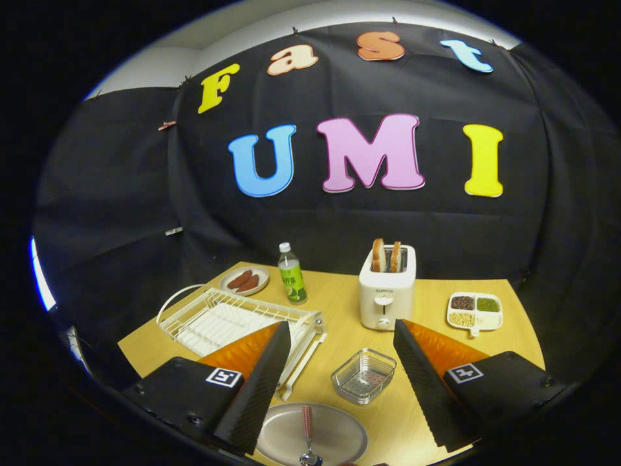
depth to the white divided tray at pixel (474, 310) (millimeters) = 360
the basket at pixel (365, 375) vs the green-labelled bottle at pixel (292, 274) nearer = basket
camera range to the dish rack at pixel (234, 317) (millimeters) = 543
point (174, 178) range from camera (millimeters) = 1004
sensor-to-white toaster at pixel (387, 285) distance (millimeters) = 377
